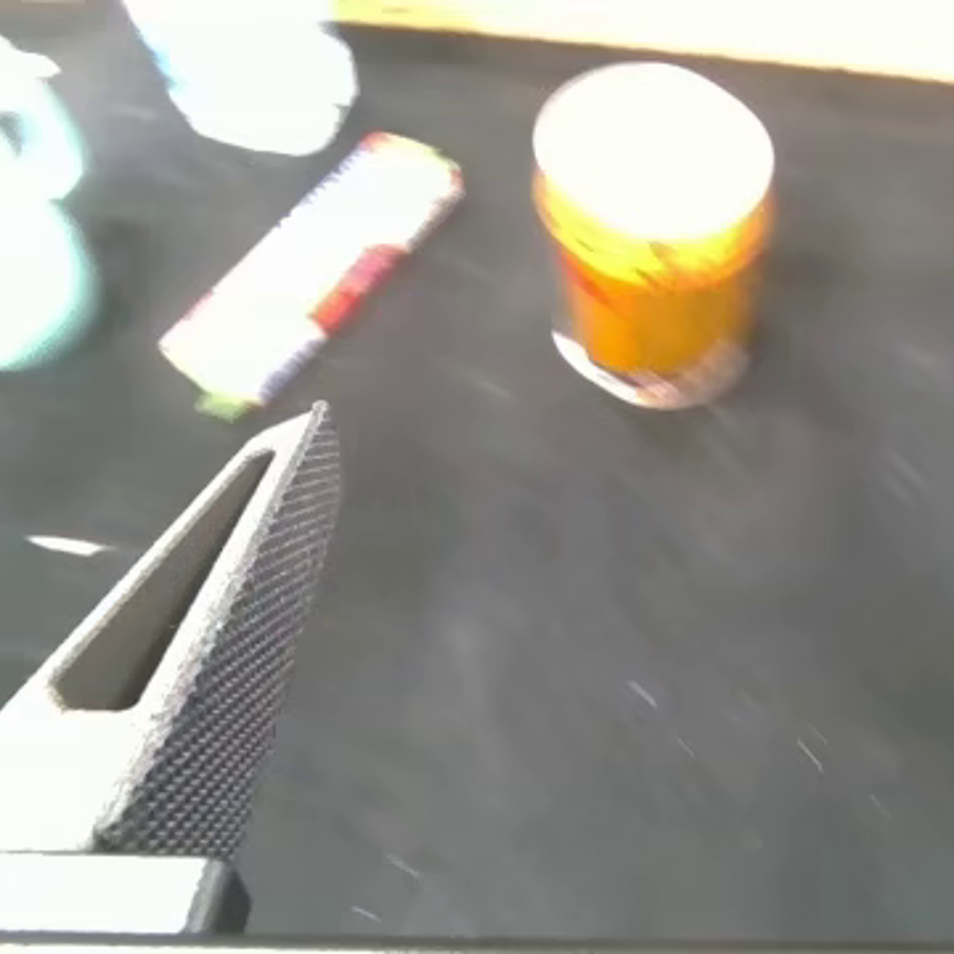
Looking at the picture, what's the actual width of the gold can @ (x=655, y=237)?
Answer: roughly 2.6 inches
Roughly how long would you say the gold can @ (x=655, y=237) is?
Answer: roughly 4.3 inches
i need the depth for the gold can @ (x=655, y=237)
Answer: roughly 9.2 inches
